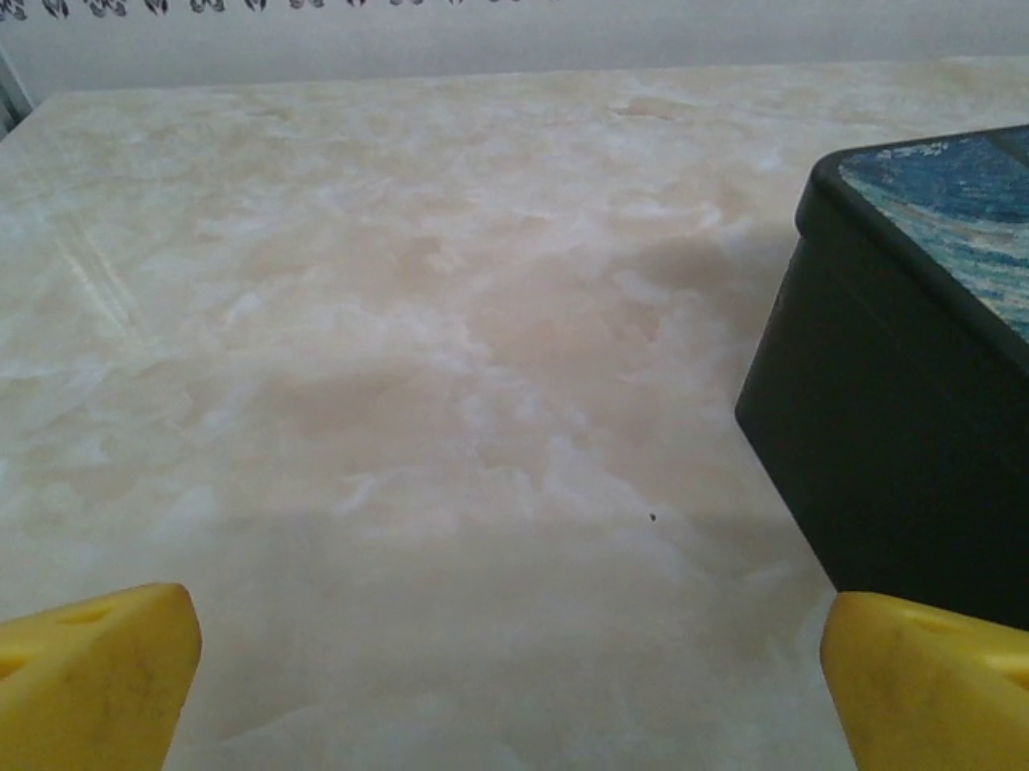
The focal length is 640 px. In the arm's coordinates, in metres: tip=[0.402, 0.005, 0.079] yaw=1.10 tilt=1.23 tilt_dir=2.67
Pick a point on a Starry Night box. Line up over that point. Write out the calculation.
Starry Night box: pixel (885, 402)
Spot straight below the gripper: (507, 749)
Error right in the picture ≈ 0.080 m
Error up in the picture ≈ 0.052 m
Picture right, in the arm's axes = (cos(yaw), sin(yaw)) = (cos(1.10), sin(1.10)) = (0.454, 0.891)
Picture up, in the arm's axes = (-sin(yaw), cos(yaw)) = (-0.891, 0.454)
Move = error right × picture right + error up × picture up = 0.080 × (0.454, 0.891) + 0.052 × (-0.891, 0.454) = (-0.010, 0.095) m
Target = tip + move = (0.402, 0.005) + (-0.010, 0.095) = (0.392, 0.100) m
Length of the move = √((-0.010)² + 0.095²) = 0.096 m
Lined up before the move (within 0.02 m)? 0.096 ≥ 0.02, so no
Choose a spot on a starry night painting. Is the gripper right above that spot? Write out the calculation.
Starry night painting: pixel (955, 193)
Spot straight below the gripper: (507, 749)
Error right in the picture ≈ 0.095 m
Error up in the picture ≈ 0.084 m
Picture right, in the arm's axes = (cos(yaw), sin(yaw)) = (cos(1.10), sin(1.10)) = (0.454, 0.891)
Picture up, in the arm's axes = (-sin(yaw), cos(yaw)) = (-0.891, 0.454)
Move = error right × picture right + error up × picture up = 0.095 × (0.454, 0.891) + 0.084 × (-0.891, 0.454) = (-0.032, 0.123) m
Target = tip + move = (0.402, 0.005) + (-0.032, 0.123) = (0.370, 0.128) m
Length of the move = √((-0.032)² + 0.123²) = 0.127 m
Lined up (within 0.02 m)? 0.127 ≥ 0.02, so no
